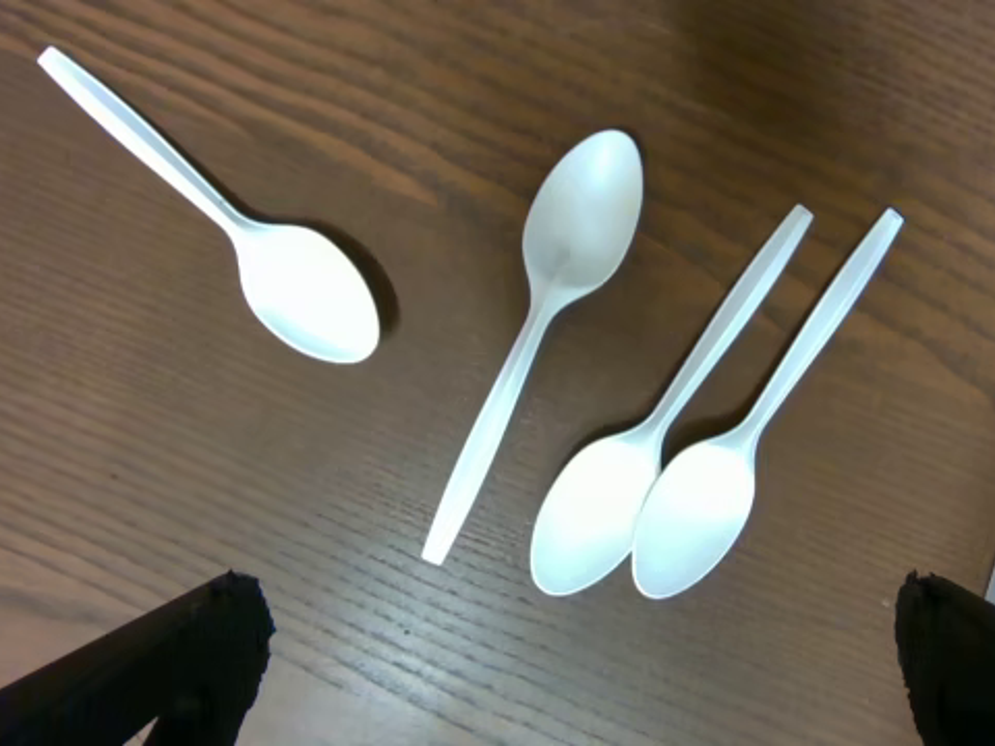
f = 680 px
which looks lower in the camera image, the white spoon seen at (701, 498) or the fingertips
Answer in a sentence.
The fingertips are lower in the camera image.

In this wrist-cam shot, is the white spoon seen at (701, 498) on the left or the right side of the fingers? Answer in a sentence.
With respect to the fingers, the white spoon seen at (701, 498) is located on the right.

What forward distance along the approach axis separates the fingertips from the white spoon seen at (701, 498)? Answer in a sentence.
In the pointing direction, the distance still to close between the jaws and the white spoon seen at (701, 498) is 125 mm.

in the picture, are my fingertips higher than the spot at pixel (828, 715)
Yes.

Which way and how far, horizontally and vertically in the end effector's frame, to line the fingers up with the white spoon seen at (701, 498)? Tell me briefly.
Shift 46 mm right and 73 mm down.

